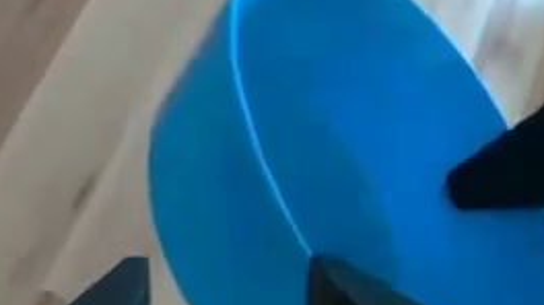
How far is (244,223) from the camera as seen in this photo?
5.35 inches

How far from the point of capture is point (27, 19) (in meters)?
0.266

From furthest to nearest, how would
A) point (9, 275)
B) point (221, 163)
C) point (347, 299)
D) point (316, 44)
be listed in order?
point (9, 275) > point (316, 44) > point (221, 163) > point (347, 299)

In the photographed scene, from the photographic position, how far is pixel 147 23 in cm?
30.2

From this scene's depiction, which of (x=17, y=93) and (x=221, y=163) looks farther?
(x=17, y=93)

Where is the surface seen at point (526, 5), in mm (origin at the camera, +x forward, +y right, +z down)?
(485, 169, -99)

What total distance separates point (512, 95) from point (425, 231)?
11.29 inches

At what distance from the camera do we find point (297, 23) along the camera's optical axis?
0.196 meters

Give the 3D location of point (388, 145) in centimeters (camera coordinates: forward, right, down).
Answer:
(21.5, 3.5, -0.2)

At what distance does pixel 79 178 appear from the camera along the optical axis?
27.5 cm

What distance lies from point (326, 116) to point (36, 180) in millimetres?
126

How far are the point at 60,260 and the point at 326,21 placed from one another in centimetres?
14.8

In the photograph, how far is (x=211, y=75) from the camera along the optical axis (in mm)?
145

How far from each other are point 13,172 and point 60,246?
3.7cm

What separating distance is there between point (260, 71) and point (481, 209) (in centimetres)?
7.6

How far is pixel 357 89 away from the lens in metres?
0.210

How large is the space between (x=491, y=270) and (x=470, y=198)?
0.021 metres

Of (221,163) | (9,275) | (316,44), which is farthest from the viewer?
(9,275)

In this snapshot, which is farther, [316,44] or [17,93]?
[17,93]

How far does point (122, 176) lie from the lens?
0.288 meters

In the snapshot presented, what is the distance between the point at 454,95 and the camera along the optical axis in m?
0.213

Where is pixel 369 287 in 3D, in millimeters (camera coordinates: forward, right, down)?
(96, 13, 19)
